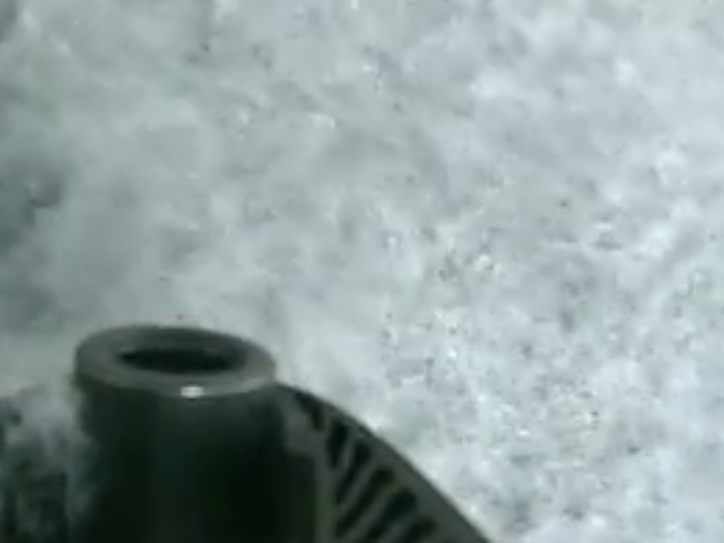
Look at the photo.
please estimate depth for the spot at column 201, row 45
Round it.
Roughly 9 in.

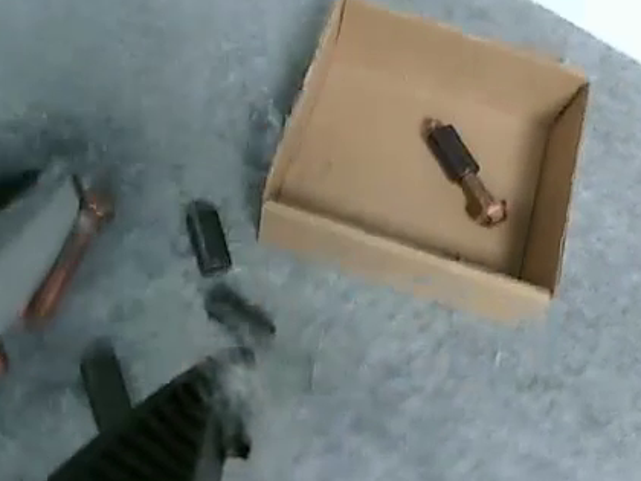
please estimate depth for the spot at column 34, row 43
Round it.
Roughly 16 in.

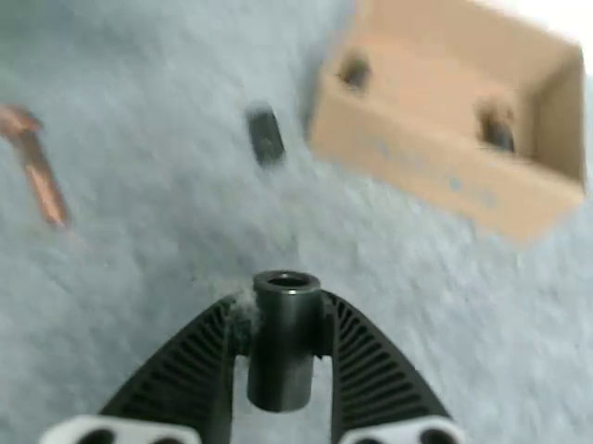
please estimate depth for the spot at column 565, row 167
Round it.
Roughly 10 in.

